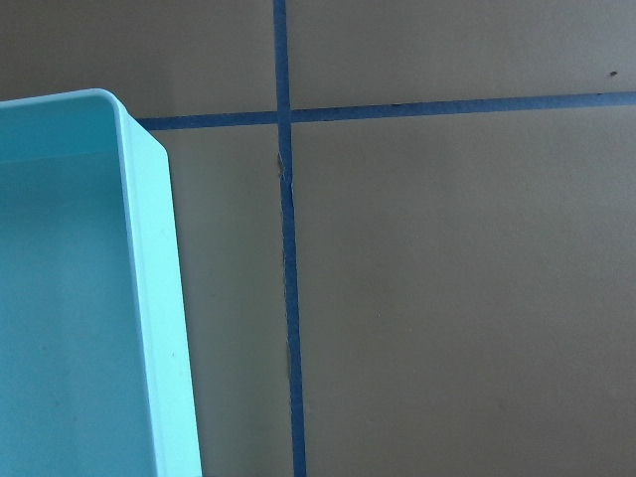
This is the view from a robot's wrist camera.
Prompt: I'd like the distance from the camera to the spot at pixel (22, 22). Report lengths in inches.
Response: Along the camera's viewing axis, the spot at pixel (22, 22) is 14.6 in out.

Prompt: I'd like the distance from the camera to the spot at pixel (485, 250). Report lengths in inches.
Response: Along the camera's viewing axis, the spot at pixel (485, 250) is 14.2 in out.

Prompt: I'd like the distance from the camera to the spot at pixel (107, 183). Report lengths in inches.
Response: Along the camera's viewing axis, the spot at pixel (107, 183) is 14.3 in out.

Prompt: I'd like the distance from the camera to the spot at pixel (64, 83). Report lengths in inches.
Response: Along the camera's viewing axis, the spot at pixel (64, 83) is 14.5 in out.

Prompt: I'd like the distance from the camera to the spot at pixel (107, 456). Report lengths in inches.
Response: Along the camera's viewing axis, the spot at pixel (107, 456) is 14.1 in out.

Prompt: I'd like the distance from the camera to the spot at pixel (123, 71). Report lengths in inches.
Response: Along the camera's viewing axis, the spot at pixel (123, 71) is 14.5 in out.

